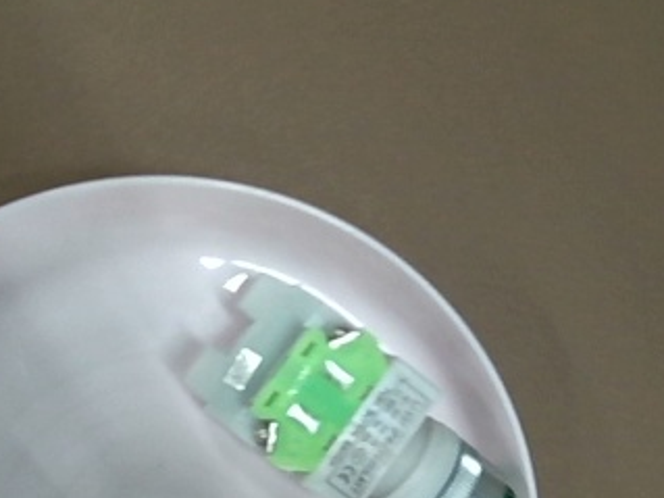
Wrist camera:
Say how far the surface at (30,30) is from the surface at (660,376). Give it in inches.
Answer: about 7.5 inches
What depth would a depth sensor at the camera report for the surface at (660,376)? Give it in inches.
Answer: about 9.0 inches
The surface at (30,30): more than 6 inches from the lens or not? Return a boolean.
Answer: true
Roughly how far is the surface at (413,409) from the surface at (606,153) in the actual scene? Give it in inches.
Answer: about 3.8 inches
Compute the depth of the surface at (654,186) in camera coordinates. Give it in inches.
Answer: about 9.1 inches
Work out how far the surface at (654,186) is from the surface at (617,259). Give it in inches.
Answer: about 0.9 inches
